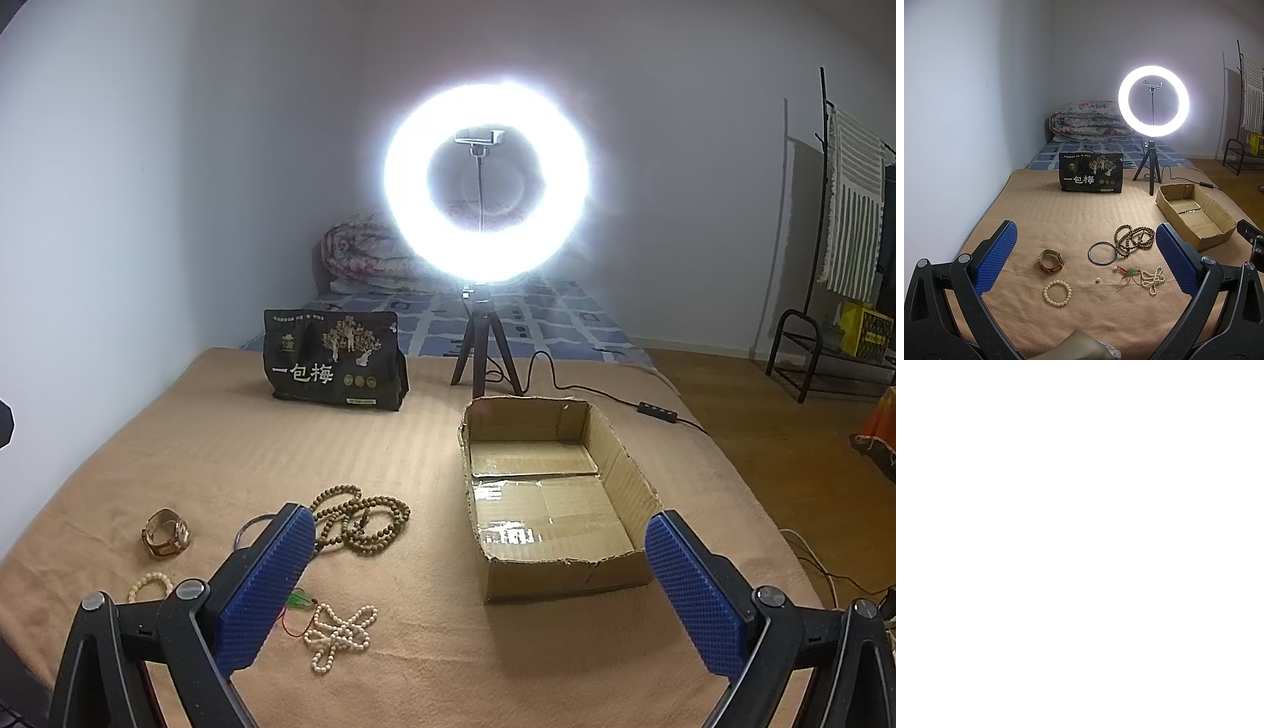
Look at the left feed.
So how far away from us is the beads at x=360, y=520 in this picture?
382 mm
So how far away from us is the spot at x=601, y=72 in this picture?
1337 mm
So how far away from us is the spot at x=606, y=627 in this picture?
256 mm
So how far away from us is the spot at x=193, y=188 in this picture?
654 mm
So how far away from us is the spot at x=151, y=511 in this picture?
357 mm
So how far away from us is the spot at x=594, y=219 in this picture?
1630 mm
